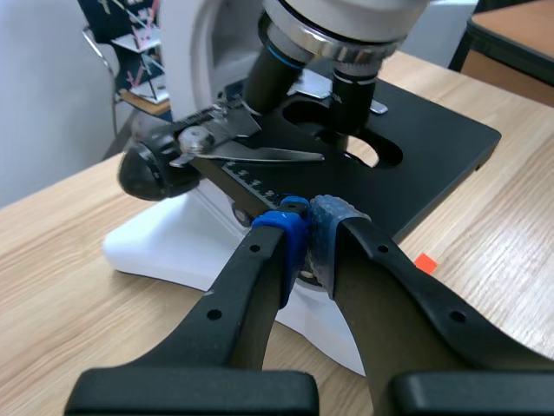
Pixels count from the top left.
In this picture, how far from the camera is point (478, 67)? Answer in a sentence.
The range from the camera to point (478, 67) is 34.0 inches.
Camera distance of point (253, 148)? Answer in a sentence.
The distance from the camera to point (253, 148) is 7.2 inches.
Measured from the camera, is the silver metal slide clip at (252, 152) farther than point (112, 129)?
No
Please verify whether the lens is less than 10 inches from point (399, 117).
Yes
Would point (527, 310) be farther from the viewpoint than point (82, 144)?
No
Please determine how far apart the silver metal slide clip at (252, 152) and point (399, 117) are. Answer in a sentence.
Point (399, 117) lies at a distance from the silver metal slide clip at (252, 152) of about 3.6 inches.
